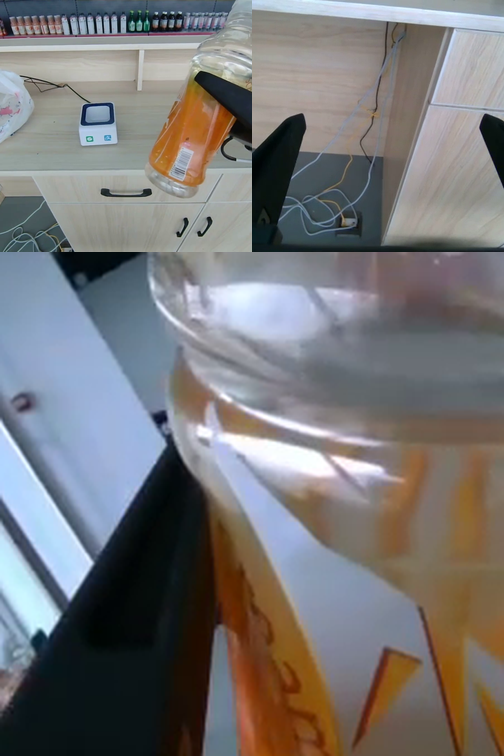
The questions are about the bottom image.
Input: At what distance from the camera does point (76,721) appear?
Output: 0.074 m
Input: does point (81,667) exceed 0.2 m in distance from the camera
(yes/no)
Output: No
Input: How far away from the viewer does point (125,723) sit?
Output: 0.074 m
